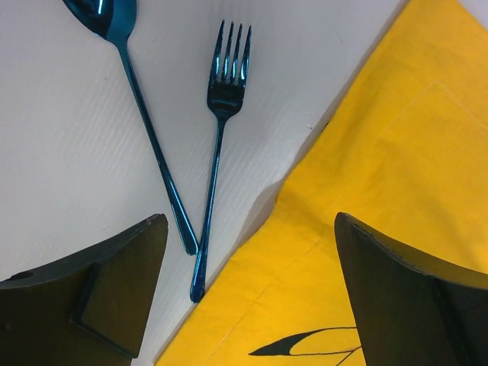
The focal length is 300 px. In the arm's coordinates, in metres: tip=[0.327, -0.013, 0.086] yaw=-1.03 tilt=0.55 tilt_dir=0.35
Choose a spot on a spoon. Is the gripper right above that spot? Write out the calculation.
Spoon: pixel (109, 18)
Where the gripper would land: (239, 178)
Offset right in the image ≈ -0.071 m
Offset up in the image ≈ 0.100 m
Image right, in the arm's axes = (cos(yaw), sin(yaw)) = (cos(-1.03), sin(-1.03)) = (0.515, -0.857)
Image up, in the arm's axes = (-sin(yaw), cos(yaw)) = (0.857, 0.515)
Move = offset right × image right + offset up × image up = -0.071 × (0.515, -0.857) + 0.100 × (0.857, 0.515) = (0.049, 0.112) m
Target = tip + move = (0.327, -0.013) + (0.049, 0.112) = (0.376, 0.099) m
Length of the move = √(0.049² + 0.112²) = 0.122 m
Lined up (within 0.02 m)? 0.122 ≥ 0.02, so no
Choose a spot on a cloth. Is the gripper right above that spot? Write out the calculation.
Cloth: pixel (397, 160)
Where the gripper would land: (239, 178)
Offset right in the image ≈ 0.117 m
Offset up in the image ≈ 0.010 m
Image right, in the arm's axes = (cos(yaw), sin(yaw)) = (cos(-1.03), sin(-1.03)) = (0.515, -0.857)
Image up, in the arm's axes = (-sin(yaw), cos(yaw)) = (0.857, 0.515)
Move = offset right × image right + offset up × image up = 0.117 × (0.515, -0.857) + 0.010 × (0.857, 0.515) = (0.069, -0.095) m
Target = tip + move = (0.327, -0.013) + (0.069, -0.095) = (0.396, -0.108) m
Length of the move = √(0.069² + (-0.095)²) = 0.117 m
Lined up (within 0.02 m)? 0.117 ≥ 0.02, so no
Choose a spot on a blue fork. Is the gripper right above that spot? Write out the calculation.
Blue fork: pixel (226, 89)
Where the gripper would land: (239, 178)
Offset right in the image ≈ -0.007 m
Offset up in the image ≈ 0.062 m
Image right, in the arm's axes = (cos(yaw), sin(yaw)) = (cos(-1.03), sin(-1.03)) = (0.515, -0.857)
Image up, in the arm's axes = (-sin(yaw), cos(yaw)) = (0.857, 0.515)
Move = offset right × image right + offset up × image up = -0.007 × (0.515, -0.857) + 0.062 × (0.857, 0.515) = (0.050, 0.038) m
Target = tip + move = (0.327, -0.013) + (0.050, 0.038) = (0.377, 0.025) m
Length of the move = √(0.050² + 0.038²) = 0.063 m
Lined up (within 0.02 m)? 0.063 ≥ 0.02, so no
